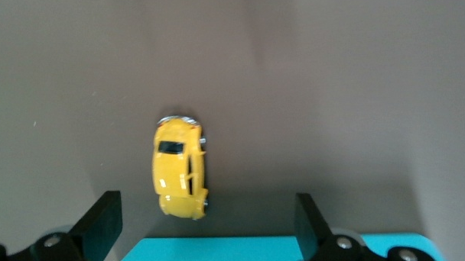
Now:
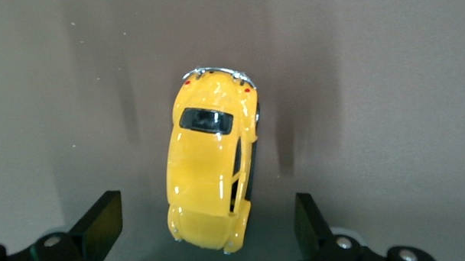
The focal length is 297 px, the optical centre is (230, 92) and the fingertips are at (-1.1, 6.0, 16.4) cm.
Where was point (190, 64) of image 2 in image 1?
[165, 112]
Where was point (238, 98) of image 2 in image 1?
[188, 132]
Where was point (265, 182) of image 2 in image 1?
[215, 176]
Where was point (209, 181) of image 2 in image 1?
[175, 179]
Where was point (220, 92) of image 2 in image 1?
[178, 130]
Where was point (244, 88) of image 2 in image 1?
[192, 125]
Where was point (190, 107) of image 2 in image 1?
[162, 140]
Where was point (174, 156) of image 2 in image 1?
[156, 167]
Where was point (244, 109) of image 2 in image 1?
[191, 138]
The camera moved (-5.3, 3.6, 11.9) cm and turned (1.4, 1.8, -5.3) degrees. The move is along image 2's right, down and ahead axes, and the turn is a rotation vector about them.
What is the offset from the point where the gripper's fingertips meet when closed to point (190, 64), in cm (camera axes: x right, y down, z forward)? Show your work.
In image 1: (165, 112)
Lens distortion: small
Corrected for the turn = (165, 112) rotated by (-1.4, -1.8, 5.3) degrees = (153, 113)
Disparity in y = 113 - 64 = 49 px
Pixels from centre = 113 - 92 = 21 px
Depth = (focal length · move down - pixels from centre · move ahead) / disparity = (297 · 3.6 - 21 · 11.9) / 49 = (1069.2 - 249.9) / 49 = 819.3 / 49 = 16.7 cm
Right of the camera = (x - centre x) · depth / focal length = (190 - 230) · 16.7 / 297 = -2.2 cm
Down from the camera = (y - centre y) · depth / focal length = (64 - 92) · 16.7 / 297 = -1.6 cm
Offset = (right, down, depth) - fingertips = (-2.2, -1.6, 16.7) - (-1.1, 6.0, 16.4) = (-1.1, -7.6, 0.3) cm
Is that point where the fingertips would close? no
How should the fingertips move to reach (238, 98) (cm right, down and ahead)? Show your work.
In image 1: (188, 132)
Lens distortion: small
Corrected for the turn = (188, 132) rotated by (-1.4, -1.8, 5.3) degrees = (174, 135)
Disparity in x = 174 - 238 = -64 px
Pixels from centre = 174 - 230 = -56 px
Depth = (focal length · move right - pixels from centre · move ahead) / disparity = (297 · (-5.3) - (-56) · 11.9) / (-64) = (-1574.1 - (-666.4)) / (-64) = -907.7 / (-64) = 14.2 cm
Right of the camera = (x - centre x) · depth / focal length = (238 - 230) · 14.2 / 297 = 0.4 cm
Down from the camera = (y - centre y) · depth / focal length = (98 - 92) · 14.2 / 297 = 0.3 cm
Offset = (right, down, depth) - fingertips = (0.4, 0.3, 14.2) - (-1.1, 6.0, 16.4) = (1.5, -5.7, -2.2) cm
Is that point where the fingertips would close? no
